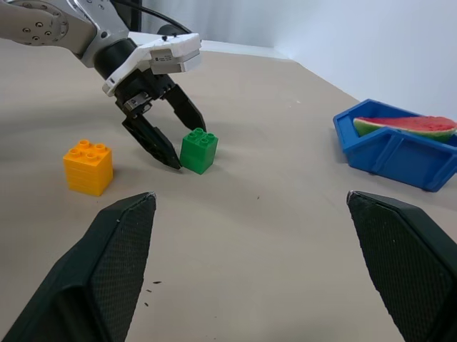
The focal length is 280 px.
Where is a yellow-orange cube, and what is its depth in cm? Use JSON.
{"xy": [88, 163], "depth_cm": 23.3}
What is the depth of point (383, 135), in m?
0.364
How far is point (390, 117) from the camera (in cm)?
46.2
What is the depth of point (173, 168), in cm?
31.0
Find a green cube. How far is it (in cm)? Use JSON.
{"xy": [198, 146], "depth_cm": 29.4}
